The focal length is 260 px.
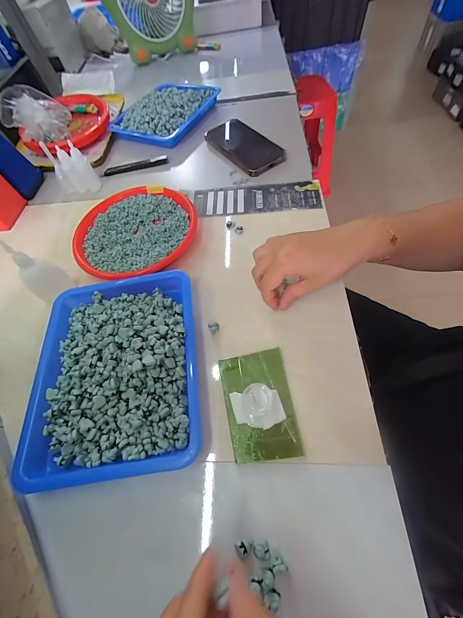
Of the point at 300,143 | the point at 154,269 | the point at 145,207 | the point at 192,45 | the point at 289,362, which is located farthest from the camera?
the point at 192,45

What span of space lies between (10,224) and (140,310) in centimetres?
34.0

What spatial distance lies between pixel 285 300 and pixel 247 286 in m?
0.064

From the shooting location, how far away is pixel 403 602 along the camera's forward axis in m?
0.186

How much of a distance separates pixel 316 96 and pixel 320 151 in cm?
30.2

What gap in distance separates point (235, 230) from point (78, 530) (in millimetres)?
373

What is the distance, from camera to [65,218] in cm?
44.6

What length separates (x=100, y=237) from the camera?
385mm

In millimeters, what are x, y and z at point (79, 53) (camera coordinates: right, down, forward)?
(-502, -846, 863)

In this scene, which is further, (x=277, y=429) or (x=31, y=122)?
(x=31, y=122)

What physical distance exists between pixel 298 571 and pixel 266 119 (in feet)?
2.448

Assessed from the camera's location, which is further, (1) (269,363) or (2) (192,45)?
(2) (192,45)

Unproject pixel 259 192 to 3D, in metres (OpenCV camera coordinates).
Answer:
(0.045, -0.189, 0.424)

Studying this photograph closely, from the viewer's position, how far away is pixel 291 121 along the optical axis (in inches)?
23.07

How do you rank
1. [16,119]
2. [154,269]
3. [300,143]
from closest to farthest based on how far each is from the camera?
[154,269] → [16,119] → [300,143]

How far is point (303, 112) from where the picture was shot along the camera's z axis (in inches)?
48.80

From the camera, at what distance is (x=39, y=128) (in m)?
0.507

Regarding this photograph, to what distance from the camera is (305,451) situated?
23.7 centimetres

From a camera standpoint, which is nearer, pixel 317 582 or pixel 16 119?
pixel 317 582

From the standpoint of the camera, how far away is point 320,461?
0.233 metres

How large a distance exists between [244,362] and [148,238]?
22.8 cm

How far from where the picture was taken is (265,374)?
274mm

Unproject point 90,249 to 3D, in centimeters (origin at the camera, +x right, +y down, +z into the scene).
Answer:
(-20.2, -8.4, 37.2)
